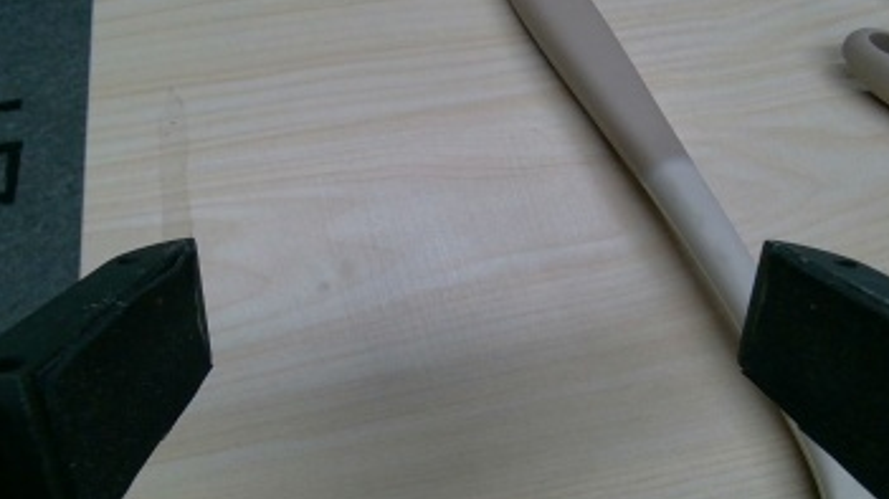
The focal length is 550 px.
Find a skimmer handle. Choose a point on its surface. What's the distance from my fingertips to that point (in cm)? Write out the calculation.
Where the fingertips would meet: pixel (484, 268), depth ≈ 11.2 cm
Skimmer handle: pixel (634, 117), depth ≈ 17.5 cm
Forward = object depth - fingertip depth = 17.5 - 11.2 = 6.3 cm
Right of the fingertips ≈ 5.3 cm
Down from the fingertips ≈ -4.7 cm
Straight-line distance = √(forward² + right² + down²) = √(6.3² + 5.3² + (-4.7)²) = 9.5 cm
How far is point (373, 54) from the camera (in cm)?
20.6
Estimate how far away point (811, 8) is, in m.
0.21
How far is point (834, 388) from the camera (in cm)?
7.7
